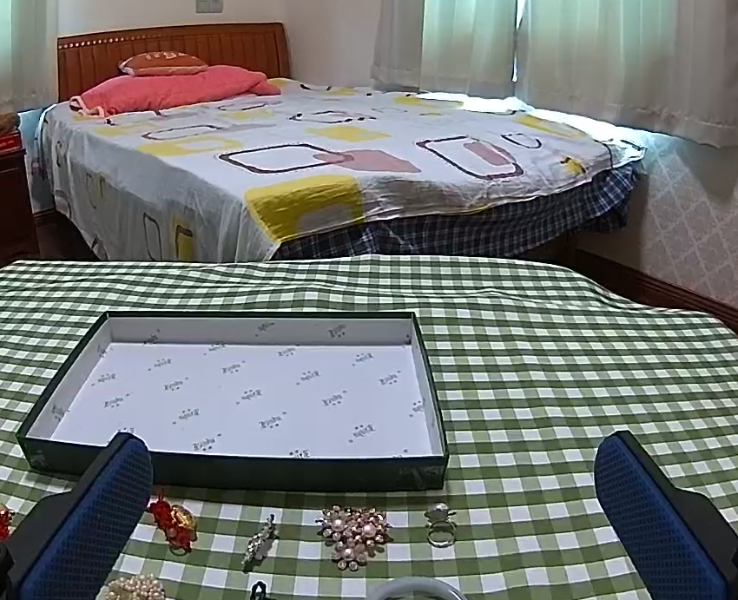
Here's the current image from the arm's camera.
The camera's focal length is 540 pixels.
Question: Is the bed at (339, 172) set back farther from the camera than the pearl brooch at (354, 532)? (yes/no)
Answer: Yes

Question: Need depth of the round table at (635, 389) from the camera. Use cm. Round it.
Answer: 48 cm

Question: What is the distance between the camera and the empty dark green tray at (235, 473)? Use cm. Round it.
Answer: 36 cm

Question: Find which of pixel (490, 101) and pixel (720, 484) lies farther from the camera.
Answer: Pixel (490, 101)

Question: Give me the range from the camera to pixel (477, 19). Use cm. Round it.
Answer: 187 cm

